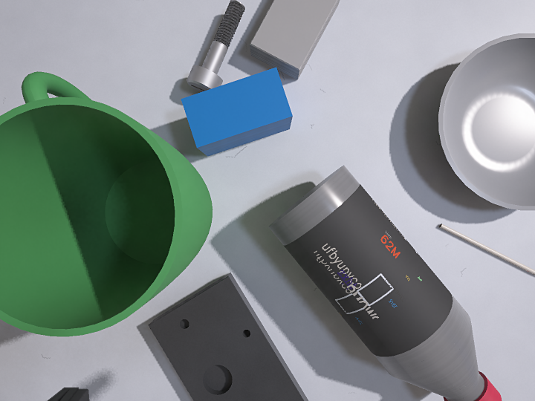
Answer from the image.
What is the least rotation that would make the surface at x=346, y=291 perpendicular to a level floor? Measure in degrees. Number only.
52

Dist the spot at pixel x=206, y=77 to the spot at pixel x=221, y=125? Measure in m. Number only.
0.04

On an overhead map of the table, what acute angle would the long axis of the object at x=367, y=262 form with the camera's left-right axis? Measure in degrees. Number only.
51

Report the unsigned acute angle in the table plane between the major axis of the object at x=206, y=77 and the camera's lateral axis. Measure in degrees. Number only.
67

